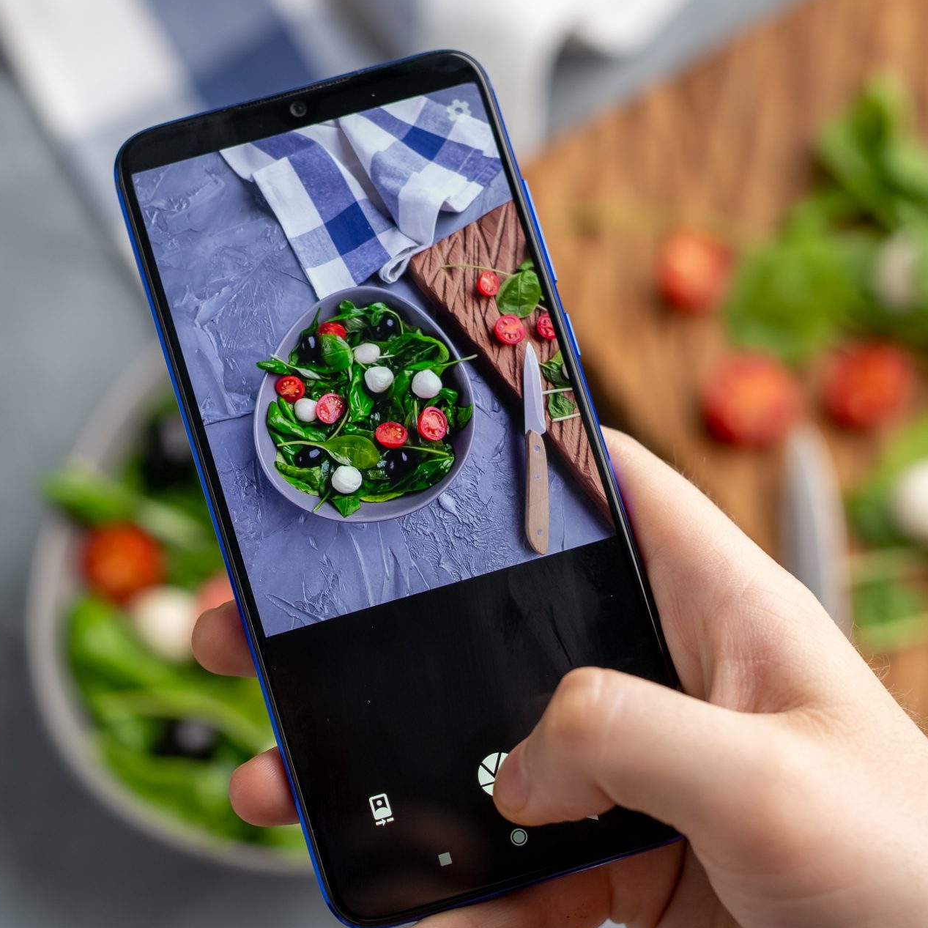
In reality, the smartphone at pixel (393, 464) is seventy-nine millimetres wide.
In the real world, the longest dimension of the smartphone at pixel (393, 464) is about one hundred sixty-five millimetres.
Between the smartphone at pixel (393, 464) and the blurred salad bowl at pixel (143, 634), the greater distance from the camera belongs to the blurred salad bowl.
